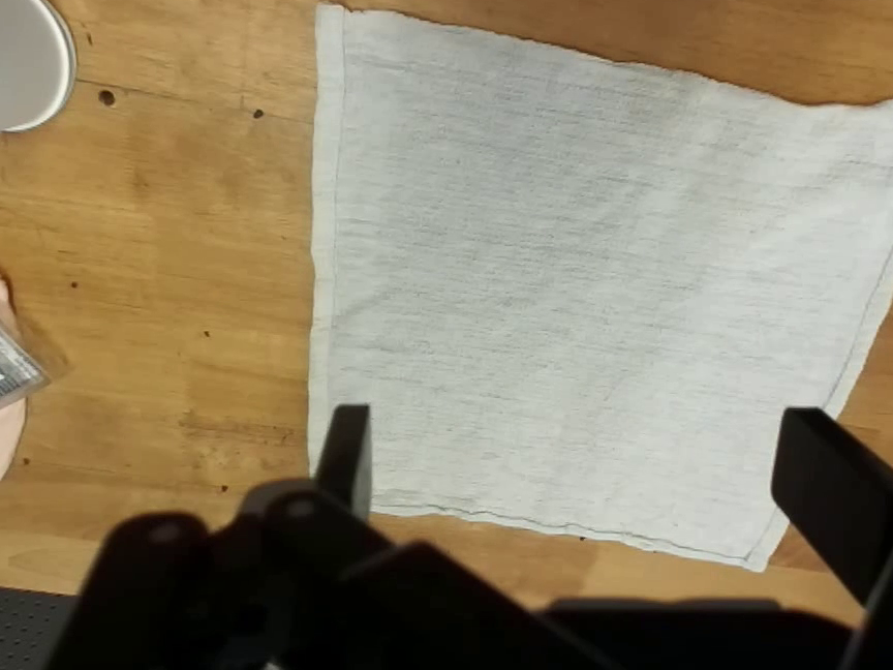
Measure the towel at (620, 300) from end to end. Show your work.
True span ≈ 41.0 cm
Opposite edges: (311, 250), (872, 341)
Span in the image = √((872 − 311)² + (341 − 250)²) = 568 px
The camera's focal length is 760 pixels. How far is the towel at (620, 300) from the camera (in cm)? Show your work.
Depth = focal length × true span ÷ span in the image = 760 × 41.0 ÷ 568 = 54.9 cm
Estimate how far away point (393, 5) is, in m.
0.44
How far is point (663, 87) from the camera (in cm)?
45.7
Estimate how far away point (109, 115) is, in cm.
47.2
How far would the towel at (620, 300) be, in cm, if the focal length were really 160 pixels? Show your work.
Depth = focal length × true span ÷ span in the image = 160 × 41.0 ÷ 568 = 11.5 cm
